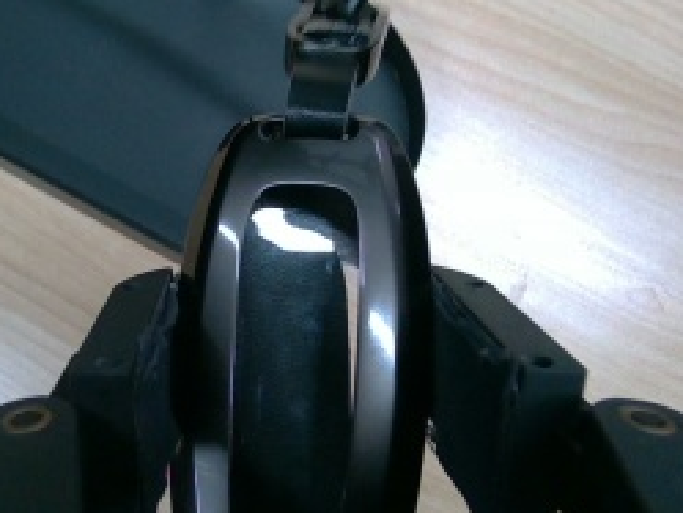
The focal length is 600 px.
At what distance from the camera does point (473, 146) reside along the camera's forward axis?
332 millimetres

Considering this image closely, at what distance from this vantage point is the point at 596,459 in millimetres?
69

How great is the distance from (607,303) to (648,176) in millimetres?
69

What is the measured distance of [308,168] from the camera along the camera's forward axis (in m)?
0.091

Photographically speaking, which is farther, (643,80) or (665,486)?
(643,80)

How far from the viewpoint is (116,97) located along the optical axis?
312 millimetres

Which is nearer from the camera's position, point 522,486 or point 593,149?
point 522,486

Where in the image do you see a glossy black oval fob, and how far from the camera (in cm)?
[303, 209], 9.0 cm

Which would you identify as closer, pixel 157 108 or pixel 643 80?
pixel 157 108

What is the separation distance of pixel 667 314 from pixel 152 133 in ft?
0.952

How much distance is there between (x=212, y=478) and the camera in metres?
0.086

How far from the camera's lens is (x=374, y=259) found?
0.089 metres

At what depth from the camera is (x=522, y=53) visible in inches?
13.15

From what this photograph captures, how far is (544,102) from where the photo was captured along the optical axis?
335 millimetres

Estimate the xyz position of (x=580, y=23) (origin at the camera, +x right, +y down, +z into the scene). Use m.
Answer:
(0.121, -0.121, 0.337)

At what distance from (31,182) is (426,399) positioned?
0.949ft

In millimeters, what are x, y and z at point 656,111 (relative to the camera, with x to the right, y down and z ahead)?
(161, -75, 341)

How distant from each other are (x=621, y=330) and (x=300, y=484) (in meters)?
0.296
